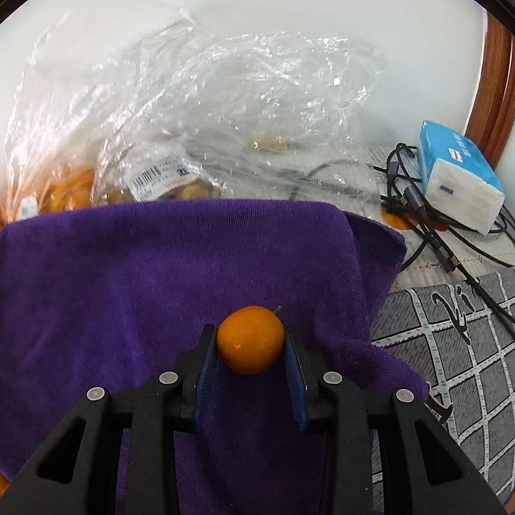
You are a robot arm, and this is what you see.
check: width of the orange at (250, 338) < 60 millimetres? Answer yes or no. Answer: yes
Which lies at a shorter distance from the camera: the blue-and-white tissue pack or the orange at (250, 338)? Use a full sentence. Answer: When the blue-and-white tissue pack and the orange at (250, 338) are compared by distance to the camera, the closer is the orange.
